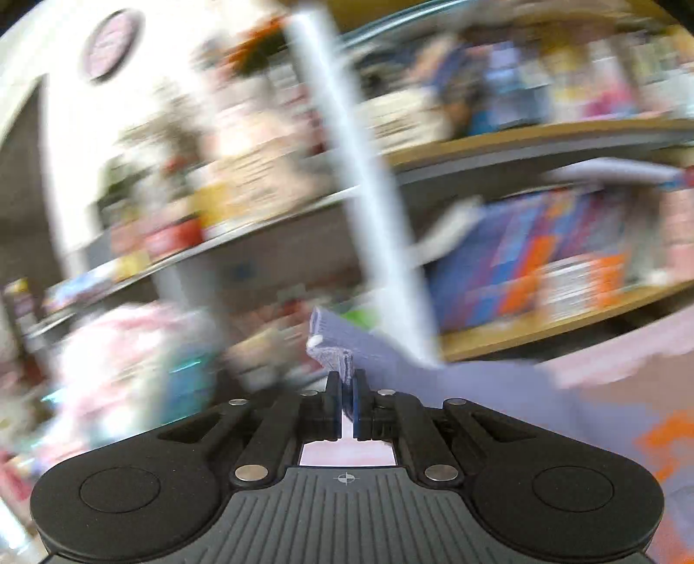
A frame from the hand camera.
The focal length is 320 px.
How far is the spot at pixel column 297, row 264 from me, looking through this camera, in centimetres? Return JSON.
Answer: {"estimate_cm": 74.5}
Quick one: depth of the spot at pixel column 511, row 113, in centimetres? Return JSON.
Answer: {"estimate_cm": 36.7}
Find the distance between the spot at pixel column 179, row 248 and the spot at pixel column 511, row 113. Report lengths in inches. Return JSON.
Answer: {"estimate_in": 23.6}
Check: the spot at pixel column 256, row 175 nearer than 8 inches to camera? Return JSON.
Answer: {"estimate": false}
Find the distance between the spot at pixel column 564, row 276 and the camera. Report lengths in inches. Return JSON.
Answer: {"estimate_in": 16.0}
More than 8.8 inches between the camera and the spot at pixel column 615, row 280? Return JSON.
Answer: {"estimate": true}
